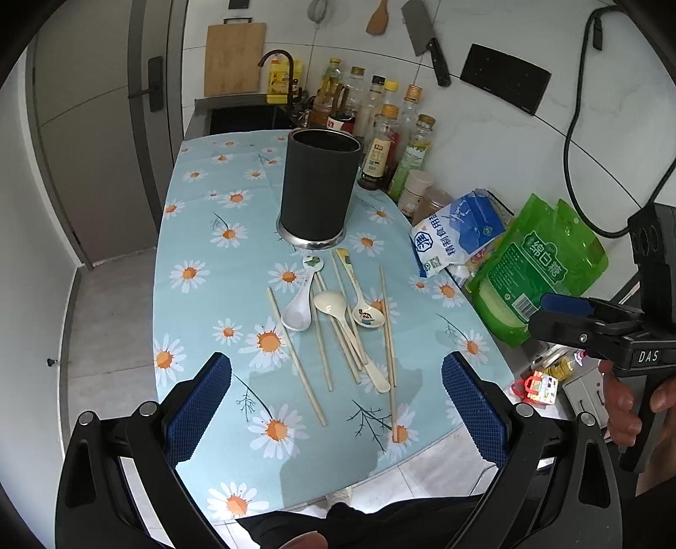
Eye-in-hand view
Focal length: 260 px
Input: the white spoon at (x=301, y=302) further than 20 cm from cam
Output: yes
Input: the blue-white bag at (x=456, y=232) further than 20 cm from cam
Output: yes
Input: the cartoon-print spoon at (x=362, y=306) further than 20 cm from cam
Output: yes
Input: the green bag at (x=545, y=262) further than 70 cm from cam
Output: no
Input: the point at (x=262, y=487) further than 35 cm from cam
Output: no
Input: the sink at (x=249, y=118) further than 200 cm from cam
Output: no
